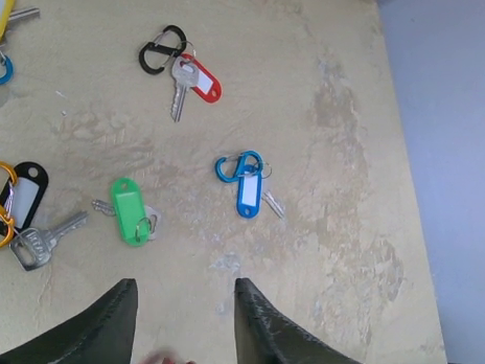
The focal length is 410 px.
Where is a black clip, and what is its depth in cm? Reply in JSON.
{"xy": [153, 47], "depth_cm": 30.9}
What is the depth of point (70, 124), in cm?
27.0
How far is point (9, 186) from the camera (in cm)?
24.0
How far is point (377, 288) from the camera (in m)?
0.477
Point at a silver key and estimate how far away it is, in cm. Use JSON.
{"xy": [31, 246], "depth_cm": 24.6}
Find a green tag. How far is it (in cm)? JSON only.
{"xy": [124, 191], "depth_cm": 28.7}
